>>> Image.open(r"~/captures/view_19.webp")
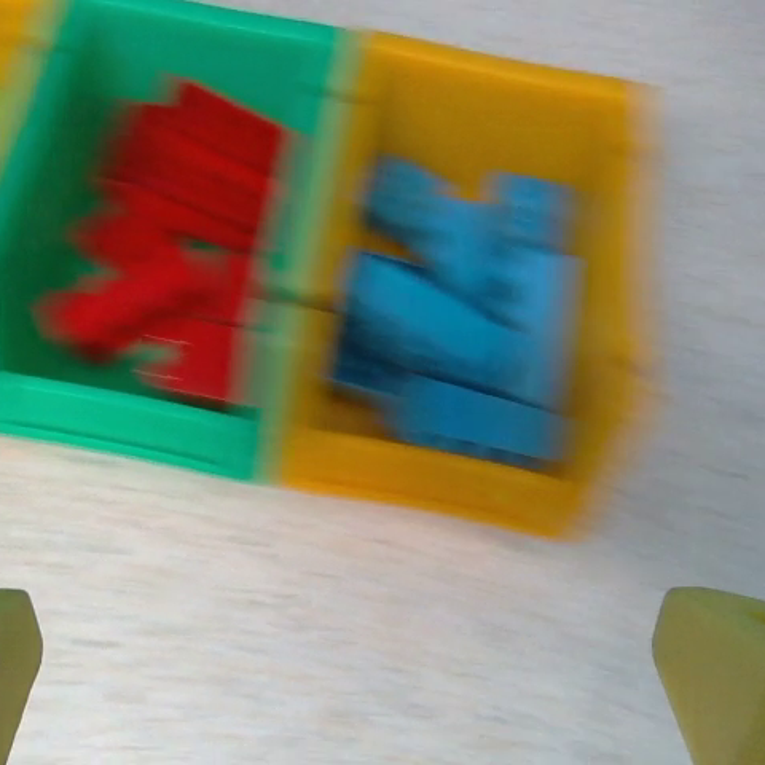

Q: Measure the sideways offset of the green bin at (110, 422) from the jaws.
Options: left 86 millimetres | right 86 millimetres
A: left 86 millimetres
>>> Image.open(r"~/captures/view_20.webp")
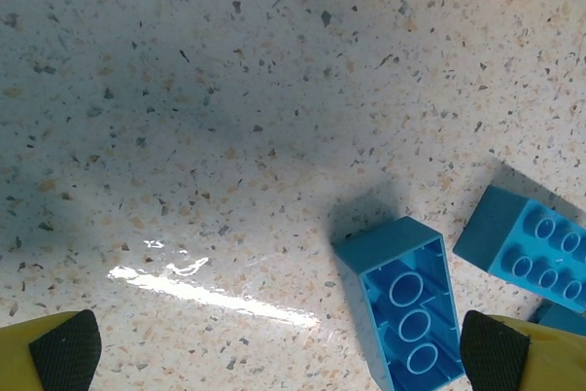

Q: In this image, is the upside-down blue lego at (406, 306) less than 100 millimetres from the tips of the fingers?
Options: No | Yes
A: Yes
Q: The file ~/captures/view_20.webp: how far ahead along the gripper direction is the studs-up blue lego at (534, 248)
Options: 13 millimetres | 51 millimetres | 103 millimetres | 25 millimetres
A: 51 millimetres
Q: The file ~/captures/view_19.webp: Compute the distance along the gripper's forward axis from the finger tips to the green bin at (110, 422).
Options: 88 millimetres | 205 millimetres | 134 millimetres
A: 134 millimetres
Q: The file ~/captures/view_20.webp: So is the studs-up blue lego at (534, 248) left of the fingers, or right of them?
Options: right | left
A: right
